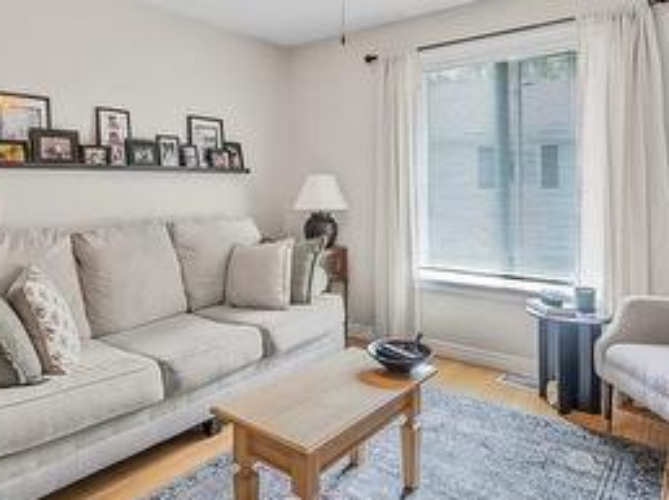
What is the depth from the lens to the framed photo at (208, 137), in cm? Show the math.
Edge pixels: (206, 115), (206, 167)
Physical size across the line of sight ≈ 38.0 cm
Size in the image = 167 - 115 = 52 px
Focal length ≈ 510 px
Distance = focal length * physical size / size in the image = 510 * 38.0 / 52 = 372.7 cm
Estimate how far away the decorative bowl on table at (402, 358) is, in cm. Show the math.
Edge pixels: (366, 352), (431, 352)
Physical size across the line of sight ≈ 25.7 cm
Size in the image = 431 - 366 = 65 px
Distance = focal length * physical size / size in the image = 510 * 25.7 / 65 = 201.6 cm
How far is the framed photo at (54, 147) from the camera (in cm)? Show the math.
Edge pixels: (30, 146), (80, 147)
Physical size across the line of sight ≈ 28.6 cm
Size in the image = sqrt((80 - 30)^2 + (147 - 146)^2) = 50 px
Distance = focal length * physical size / size in the image = 510 * 28.6 / 50 = 291.7 cm
